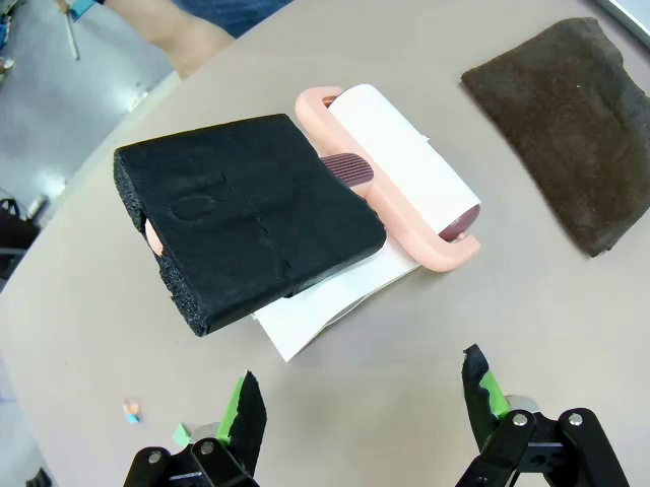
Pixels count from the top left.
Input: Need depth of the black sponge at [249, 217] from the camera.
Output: It's roughly 12.7 cm from the lens.
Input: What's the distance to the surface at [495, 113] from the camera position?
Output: 23.9 cm or so.
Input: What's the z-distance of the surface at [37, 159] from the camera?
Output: Maybe 123.6 cm.
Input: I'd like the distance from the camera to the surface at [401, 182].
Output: Its depth is about 18.9 cm.
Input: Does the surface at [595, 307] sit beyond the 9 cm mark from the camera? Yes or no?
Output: yes
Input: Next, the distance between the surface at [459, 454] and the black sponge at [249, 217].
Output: Roughly 20.5 cm.
